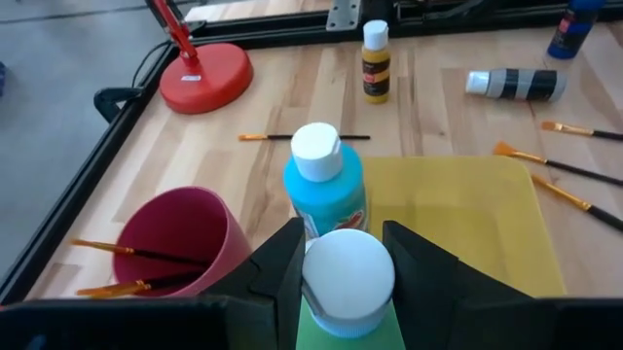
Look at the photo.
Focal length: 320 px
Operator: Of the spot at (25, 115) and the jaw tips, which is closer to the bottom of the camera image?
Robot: the jaw tips
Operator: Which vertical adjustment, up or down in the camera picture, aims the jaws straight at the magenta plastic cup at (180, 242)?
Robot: down
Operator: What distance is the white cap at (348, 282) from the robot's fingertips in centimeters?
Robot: 2.4
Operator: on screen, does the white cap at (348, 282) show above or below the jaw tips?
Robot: below
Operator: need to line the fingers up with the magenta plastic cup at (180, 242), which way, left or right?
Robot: left
